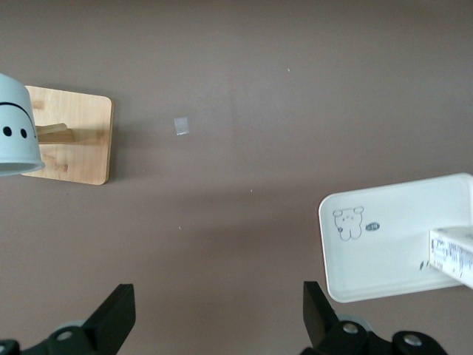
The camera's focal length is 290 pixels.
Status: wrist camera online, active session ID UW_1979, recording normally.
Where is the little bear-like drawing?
It is on the white tray.
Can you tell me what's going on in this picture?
Two black gripper fingers reach in over a plain brownish-grey surface with a pale blue cup by a wooden stand on the left and a white tray on the right.
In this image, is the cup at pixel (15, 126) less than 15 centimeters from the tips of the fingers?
no
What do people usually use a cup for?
It is normally used for drinking.
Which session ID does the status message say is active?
UW_1979
